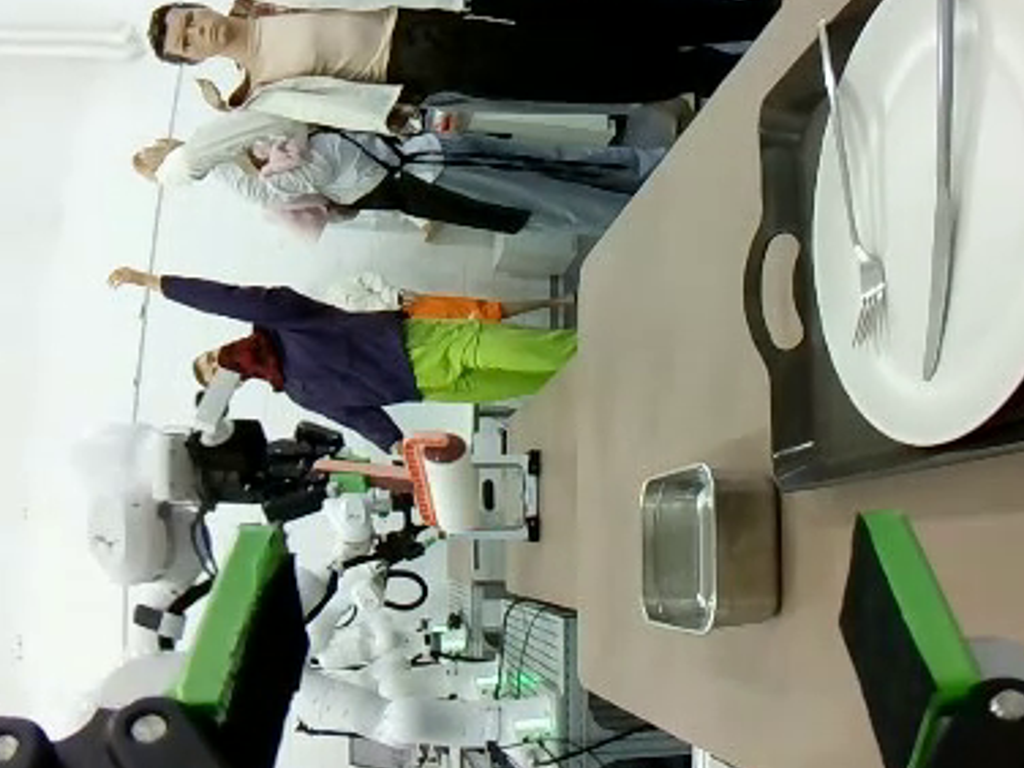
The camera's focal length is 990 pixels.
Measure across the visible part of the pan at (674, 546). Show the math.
Physical size ≈ 12.1 cm
Edges: (710, 467), (710, 630)
Size in pixels = 630 - 467 = 163 px
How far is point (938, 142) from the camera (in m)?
0.494
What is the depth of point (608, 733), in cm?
214.4
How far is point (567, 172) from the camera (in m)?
3.253
